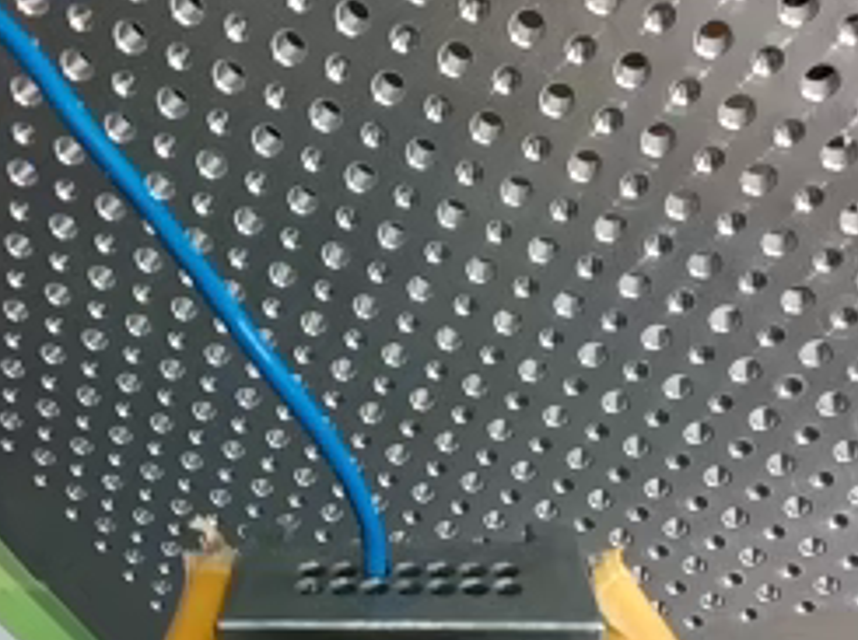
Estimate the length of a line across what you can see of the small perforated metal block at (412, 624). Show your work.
Real size ≈ 3.9 cm
Opposite edges: (218, 633), (600, 616)
Size in the image = √((600 − 218)² + (633 − 616)²) = 382 px
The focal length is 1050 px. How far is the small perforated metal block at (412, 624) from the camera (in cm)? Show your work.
Depth = focal length × real size / size in the image = 1050 × 3.9 / 382 = 10.7 cm
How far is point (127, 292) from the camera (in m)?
0.35
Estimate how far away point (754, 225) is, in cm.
28.6
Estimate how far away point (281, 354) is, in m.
0.35
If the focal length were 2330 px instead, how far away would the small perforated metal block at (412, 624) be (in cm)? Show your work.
Depth = focal length × real size / size in the image = 2330 × 3.9 / 382 = 23.8 cm
